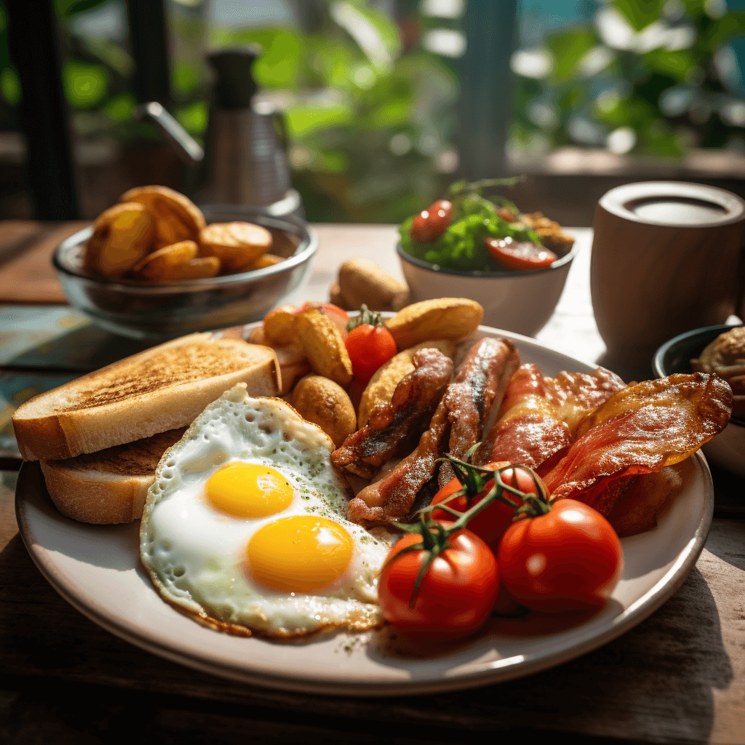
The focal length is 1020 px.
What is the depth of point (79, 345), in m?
0.604
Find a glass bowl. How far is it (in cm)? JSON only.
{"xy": [190, 295], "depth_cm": 55.3}
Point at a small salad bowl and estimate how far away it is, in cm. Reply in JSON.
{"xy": [494, 289], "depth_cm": 55.2}
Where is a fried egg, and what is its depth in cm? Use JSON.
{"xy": [258, 524], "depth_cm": 40.5}
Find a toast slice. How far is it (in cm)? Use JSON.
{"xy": [140, 396], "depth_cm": 45.4}
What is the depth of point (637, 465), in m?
0.389
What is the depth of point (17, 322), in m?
0.638
